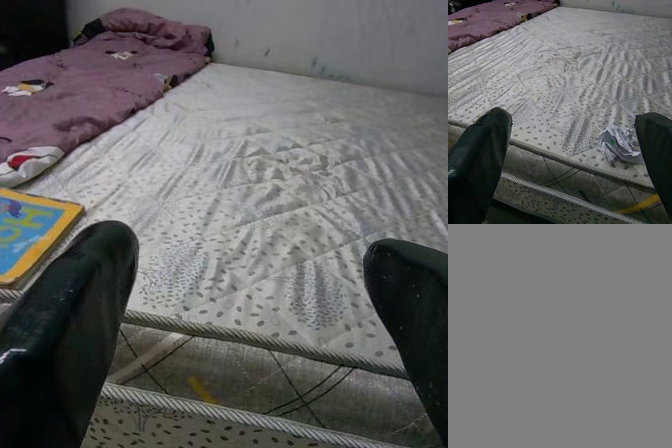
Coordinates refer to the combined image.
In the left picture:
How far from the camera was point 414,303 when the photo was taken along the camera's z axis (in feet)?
0.257

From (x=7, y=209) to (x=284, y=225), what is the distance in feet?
1.186

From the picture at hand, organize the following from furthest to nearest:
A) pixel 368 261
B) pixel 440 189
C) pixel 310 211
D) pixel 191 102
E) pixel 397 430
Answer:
1. pixel 191 102
2. pixel 440 189
3. pixel 310 211
4. pixel 397 430
5. pixel 368 261

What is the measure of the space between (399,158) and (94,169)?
614mm

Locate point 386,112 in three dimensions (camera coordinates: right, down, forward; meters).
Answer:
(0.487, -0.336, 1.126)

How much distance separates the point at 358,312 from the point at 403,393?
88 mm

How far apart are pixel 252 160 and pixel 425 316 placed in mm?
655

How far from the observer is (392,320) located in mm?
87

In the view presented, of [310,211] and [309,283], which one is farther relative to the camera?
[310,211]

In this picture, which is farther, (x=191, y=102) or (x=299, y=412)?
(x=191, y=102)

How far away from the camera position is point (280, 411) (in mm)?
348

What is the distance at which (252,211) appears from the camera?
0.552 meters

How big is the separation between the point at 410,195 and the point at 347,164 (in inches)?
5.45

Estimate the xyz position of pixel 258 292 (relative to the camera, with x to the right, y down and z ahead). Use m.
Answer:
(0.038, 0.075, 0.410)

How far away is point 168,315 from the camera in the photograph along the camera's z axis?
0.372m

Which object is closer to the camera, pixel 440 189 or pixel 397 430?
pixel 397 430

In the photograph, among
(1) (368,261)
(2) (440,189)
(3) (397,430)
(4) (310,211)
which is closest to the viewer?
(1) (368,261)

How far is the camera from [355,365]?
34.4cm

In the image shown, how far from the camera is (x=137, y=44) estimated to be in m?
1.399

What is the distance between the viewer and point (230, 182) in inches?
24.62

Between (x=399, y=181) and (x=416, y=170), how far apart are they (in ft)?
0.302

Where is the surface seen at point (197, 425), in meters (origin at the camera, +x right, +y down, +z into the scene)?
(-0.027, 0.200, 0.372)

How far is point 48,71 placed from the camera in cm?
101.3
